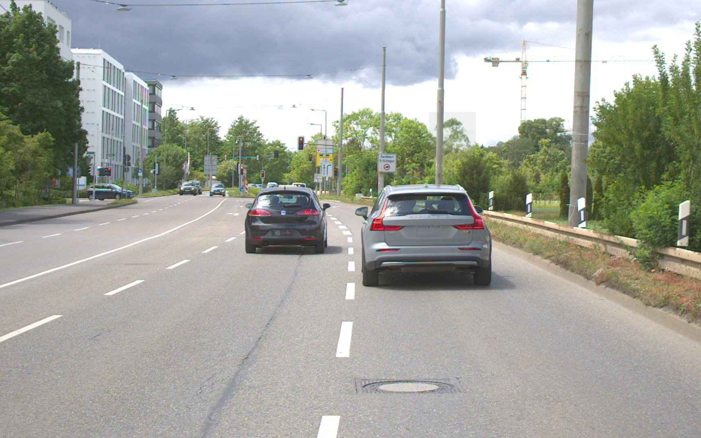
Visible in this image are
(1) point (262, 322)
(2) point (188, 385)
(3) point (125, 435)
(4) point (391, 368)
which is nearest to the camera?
(3) point (125, 435)

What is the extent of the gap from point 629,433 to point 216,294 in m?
11.0

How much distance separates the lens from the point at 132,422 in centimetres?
872

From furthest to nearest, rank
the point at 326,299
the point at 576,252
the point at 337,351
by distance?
the point at 576,252
the point at 326,299
the point at 337,351

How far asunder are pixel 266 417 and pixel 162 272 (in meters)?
14.8

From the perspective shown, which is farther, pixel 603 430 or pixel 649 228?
pixel 649 228

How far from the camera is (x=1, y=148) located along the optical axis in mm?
64805

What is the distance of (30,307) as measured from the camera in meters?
16.6

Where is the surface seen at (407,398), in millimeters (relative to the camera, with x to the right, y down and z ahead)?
(401, 1256, 9760)

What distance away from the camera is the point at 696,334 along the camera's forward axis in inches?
529

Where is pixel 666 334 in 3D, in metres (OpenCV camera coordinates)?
(3.14, 1.14, 13.84)

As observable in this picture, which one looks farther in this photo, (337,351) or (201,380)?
(337,351)

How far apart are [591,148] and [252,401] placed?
17060mm

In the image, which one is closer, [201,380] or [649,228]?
[201,380]

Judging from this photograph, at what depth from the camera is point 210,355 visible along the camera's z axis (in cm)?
1216

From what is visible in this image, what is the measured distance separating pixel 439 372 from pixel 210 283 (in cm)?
976

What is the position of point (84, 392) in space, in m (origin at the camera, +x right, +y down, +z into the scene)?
(-1.91, 1.24, 9.94)

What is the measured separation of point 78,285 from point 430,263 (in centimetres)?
528

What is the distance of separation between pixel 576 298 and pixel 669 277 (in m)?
1.25

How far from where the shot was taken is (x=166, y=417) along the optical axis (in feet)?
29.7

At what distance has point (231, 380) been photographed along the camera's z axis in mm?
10702

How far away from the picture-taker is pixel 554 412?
9200 millimetres

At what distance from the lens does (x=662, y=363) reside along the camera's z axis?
1153cm
